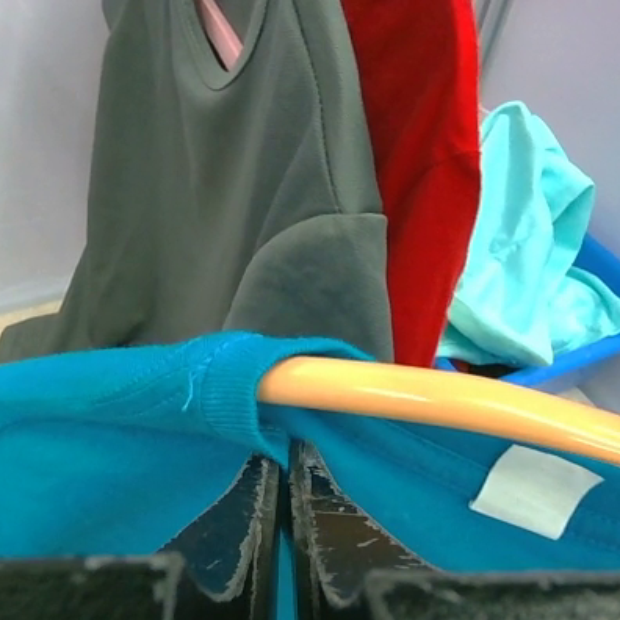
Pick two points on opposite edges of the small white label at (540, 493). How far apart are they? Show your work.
True size ≈ 2.3 cm
Edges: (489, 473), (575, 507)
Apparent size = √((575 - 489)² + (507 - 473)²) = 92 px
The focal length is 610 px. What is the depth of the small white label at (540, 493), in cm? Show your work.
Depth = focal length × true size / apparent size = 610 × 2.3 / 92 = 15.2 cm
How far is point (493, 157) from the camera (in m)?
0.583
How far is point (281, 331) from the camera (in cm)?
26.0
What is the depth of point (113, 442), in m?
0.168
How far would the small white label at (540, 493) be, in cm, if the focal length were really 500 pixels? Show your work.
Depth = focal length × true size / apparent size = 500 × 2.3 / 92 = 12.5 cm
